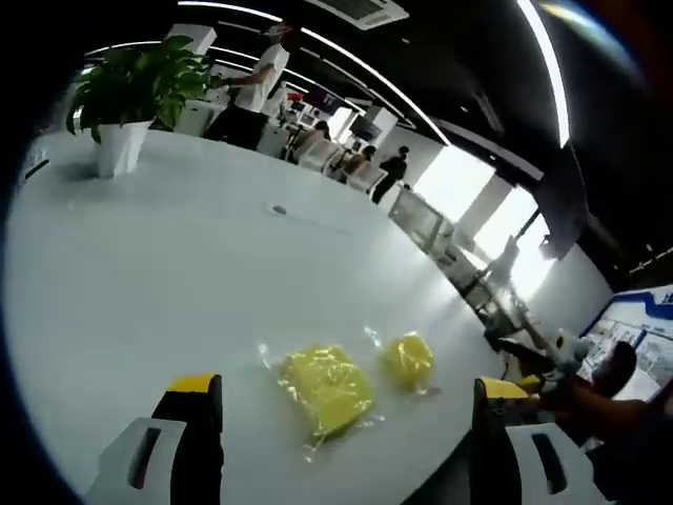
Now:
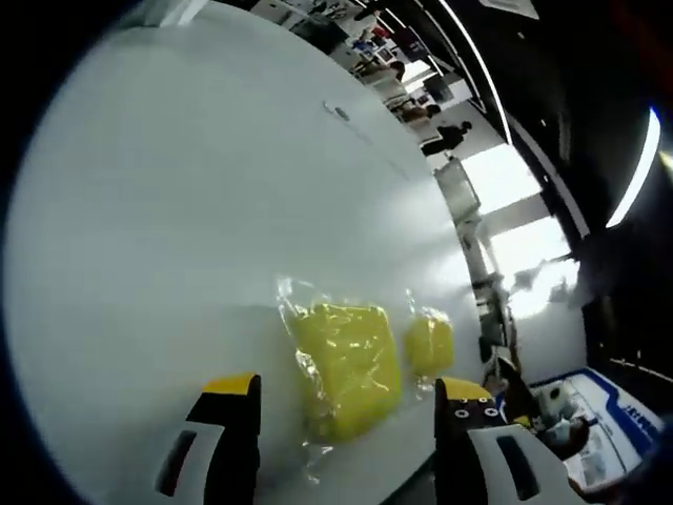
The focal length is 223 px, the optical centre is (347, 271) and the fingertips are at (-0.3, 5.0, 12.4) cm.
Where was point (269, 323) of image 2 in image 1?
[261, 375]
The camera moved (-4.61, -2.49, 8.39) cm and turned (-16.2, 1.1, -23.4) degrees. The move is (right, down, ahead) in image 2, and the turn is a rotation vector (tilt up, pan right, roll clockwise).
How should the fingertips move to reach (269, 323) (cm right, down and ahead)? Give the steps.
Match in image 1: (261, 375)
Lens distortion: too large to triangulate
Estimated depth ≈ 13.4 cm
Right of the camera ≈ -5.0 cm
Down from the camera ≈ 3.3 cm
Offset = (right, down, depth) - fingertips = (-5.0, 3.3, 13.4) - (-0.3, 5.0, 12.4) = (-4.7, -1.7, 1.0) cm
Between the fingers? maybe
